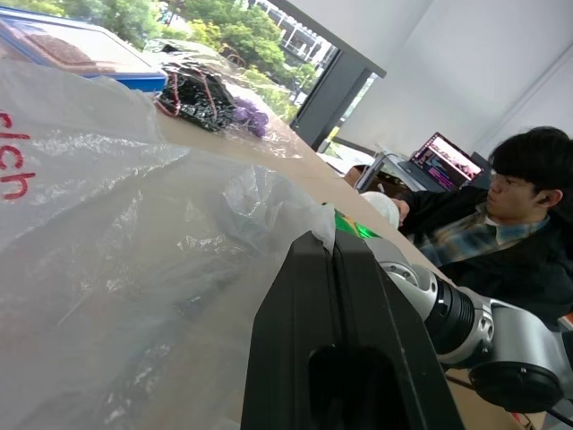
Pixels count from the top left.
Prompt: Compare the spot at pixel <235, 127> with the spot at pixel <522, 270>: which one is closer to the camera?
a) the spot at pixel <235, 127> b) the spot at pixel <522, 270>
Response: a)

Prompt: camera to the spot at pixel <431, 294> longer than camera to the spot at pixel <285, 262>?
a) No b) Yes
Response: b)

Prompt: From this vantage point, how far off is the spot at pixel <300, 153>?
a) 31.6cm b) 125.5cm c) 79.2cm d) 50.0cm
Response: c)

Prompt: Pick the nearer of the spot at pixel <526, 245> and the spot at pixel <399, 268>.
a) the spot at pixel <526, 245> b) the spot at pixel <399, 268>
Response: b)

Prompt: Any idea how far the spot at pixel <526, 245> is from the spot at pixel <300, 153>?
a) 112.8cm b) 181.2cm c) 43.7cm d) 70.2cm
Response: d)

